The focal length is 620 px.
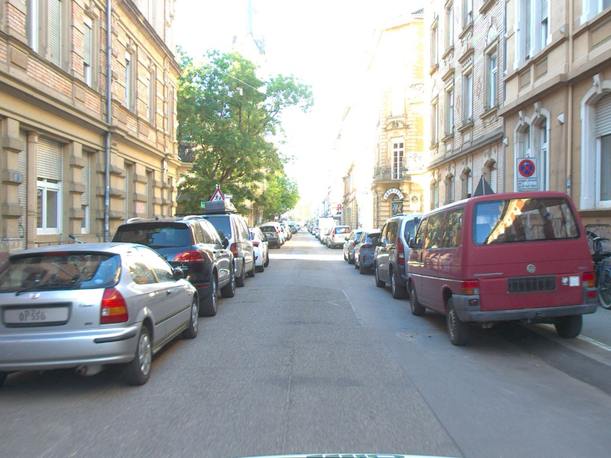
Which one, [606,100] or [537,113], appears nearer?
[606,100]

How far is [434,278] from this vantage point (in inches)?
378

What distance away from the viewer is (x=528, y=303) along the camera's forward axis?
7733 millimetres

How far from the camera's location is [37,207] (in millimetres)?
14579

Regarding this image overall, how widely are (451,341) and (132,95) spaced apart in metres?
17.0

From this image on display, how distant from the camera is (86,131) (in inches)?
687

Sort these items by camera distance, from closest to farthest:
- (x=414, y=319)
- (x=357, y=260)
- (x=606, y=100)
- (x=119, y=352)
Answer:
1. (x=119, y=352)
2. (x=414, y=319)
3. (x=606, y=100)
4. (x=357, y=260)

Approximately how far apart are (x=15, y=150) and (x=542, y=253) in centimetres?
1069

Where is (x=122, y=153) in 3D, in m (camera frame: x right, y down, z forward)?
(-5.97, -2.35, 20.26)

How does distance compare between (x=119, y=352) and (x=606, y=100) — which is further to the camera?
(x=606, y=100)

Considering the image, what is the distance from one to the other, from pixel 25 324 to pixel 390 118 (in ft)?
134

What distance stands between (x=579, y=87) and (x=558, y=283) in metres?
7.11

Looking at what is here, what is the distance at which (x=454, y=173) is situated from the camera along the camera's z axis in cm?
2418

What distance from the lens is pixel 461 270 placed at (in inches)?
315

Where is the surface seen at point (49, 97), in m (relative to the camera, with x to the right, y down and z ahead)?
(-5.87, -2.86, 14.27)

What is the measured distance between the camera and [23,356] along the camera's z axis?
5.62 m

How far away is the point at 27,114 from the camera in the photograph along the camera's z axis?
13645mm

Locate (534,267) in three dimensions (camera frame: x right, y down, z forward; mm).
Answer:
(2880, 464, 7699)

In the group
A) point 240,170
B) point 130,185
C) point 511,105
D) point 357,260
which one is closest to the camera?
point 511,105

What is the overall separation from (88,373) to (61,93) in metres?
11.4

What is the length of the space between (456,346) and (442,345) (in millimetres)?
228

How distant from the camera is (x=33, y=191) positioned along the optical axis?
1440 centimetres
